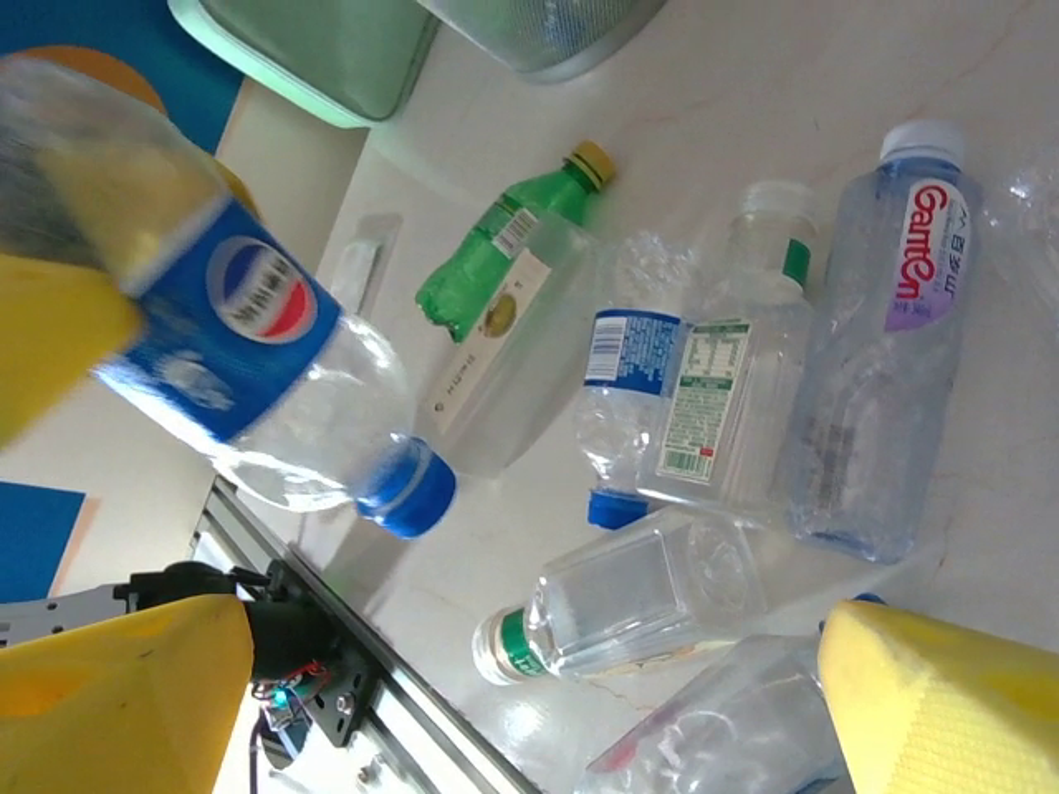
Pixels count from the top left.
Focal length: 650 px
Width of the blue cap located at <409, 495> please. [inches] No need to be exact.
1 inch
What's the depth of the yellow cap located at <589, 157> in this frame?
a: 5 inches
b: 17 inches
c: 9 inches
b: 17 inches
Between the blue cap located at <409, 495> and the white cap located at <924, 136>, how far is it?
a: 38 inches
b: 10 inches
c: 73 inches
d: 19 inches
b: 10 inches
What's the camera's distance to the bottle located at <457, 290>?
a: 25 inches
b: 17 inches
c: 35 inches
d: 51 inches
b: 17 inches
